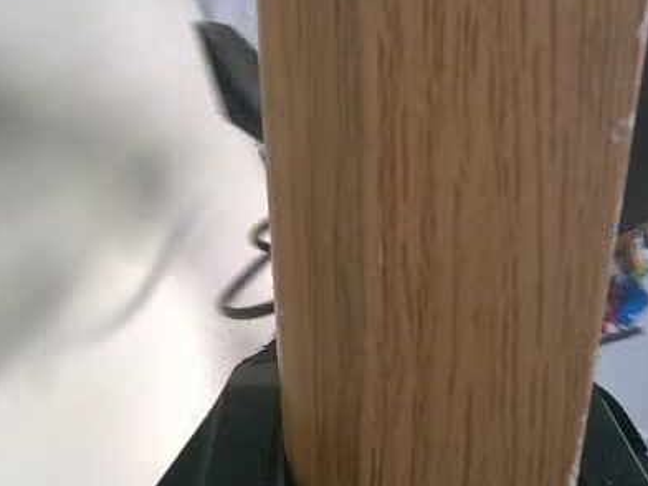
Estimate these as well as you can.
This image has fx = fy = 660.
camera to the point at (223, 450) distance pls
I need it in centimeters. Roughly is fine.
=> The camera is 7 cm from the point at (223, 450).
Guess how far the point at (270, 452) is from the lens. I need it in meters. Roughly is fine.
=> Around 0.07 m.
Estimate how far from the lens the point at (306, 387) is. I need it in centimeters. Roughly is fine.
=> Its depth is about 6 cm.
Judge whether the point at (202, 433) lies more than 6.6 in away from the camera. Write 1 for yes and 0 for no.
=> 0
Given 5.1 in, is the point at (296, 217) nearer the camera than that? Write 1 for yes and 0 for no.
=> 1
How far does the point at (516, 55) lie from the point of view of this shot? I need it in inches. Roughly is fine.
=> 2 in.
